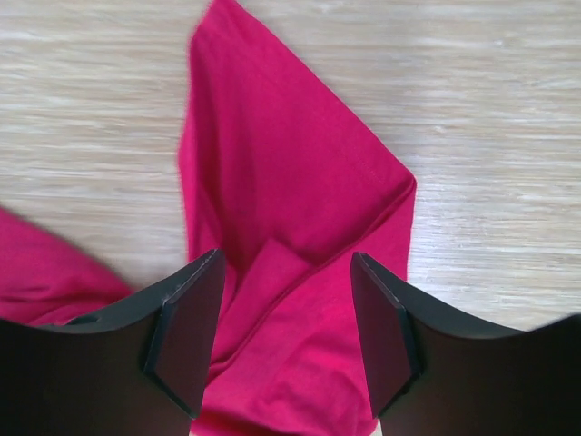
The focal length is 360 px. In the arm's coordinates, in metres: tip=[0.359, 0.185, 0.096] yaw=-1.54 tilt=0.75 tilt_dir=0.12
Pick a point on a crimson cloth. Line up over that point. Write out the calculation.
Crimson cloth: pixel (291, 185)
Where the gripper would land: (297, 230)
Error right in the picture ≈ -0.004 m
Error up in the picture ≈ 0.028 m
Picture right, in the arm's axes = (cos(yaw), sin(yaw)) = (cos(-1.54), sin(-1.54)) = (0.031, -1.000)
Picture up, in the arm's axes = (-sin(yaw), cos(yaw)) = (1.000, 0.031)
Move = error right * picture right + error up * picture up = -0.004 * (0.031, -1.000) + 0.028 * (1.000, 0.031) = (0.028, 0.005) m
Target = tip + move = (0.359, 0.185) + (0.028, 0.005) = (0.387, 0.190) m
Length of the move = sqrt(0.028^2 + 0.005^2) = 0.028 m
Lined up already (within 0.02 m)? 0.028 >= 0.02, so no
